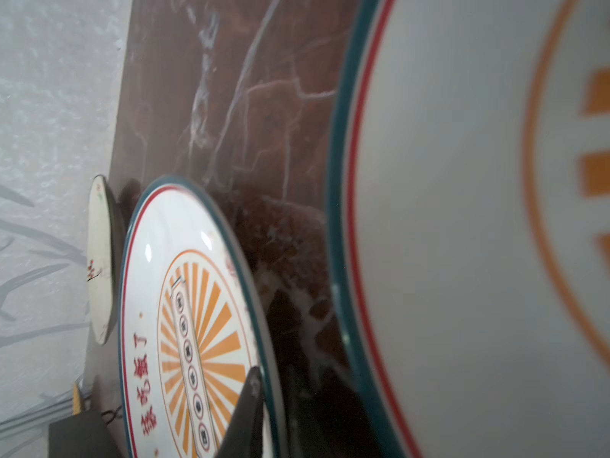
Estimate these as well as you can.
(1) What's nearer the camera in this picture, the spot at x=246, y=392 or the spot at x=228, y=16?
Solution: The spot at x=246, y=392
(2) I'd like the distance from the camera to the spot at x=79, y=171.
Solution: Approximately 352 mm
(3) What's the distance from my viewpoint to the spot at x=207, y=311?
Solution: Approximately 133 mm
(4) Distance of the spot at x=267, y=230 from the lens?
Solution: Approximately 111 mm
(5) How far back from the lens is the spot at x=85, y=352?
Solution: Approximately 607 mm
(6) How far away from the viewer does the spot at x=29, y=157 sit?
Solution: Approximately 307 mm
(7) Give me the direct distance from the spot at x=228, y=16 to the spot at x=246, y=392.
Solution: Approximately 160 mm
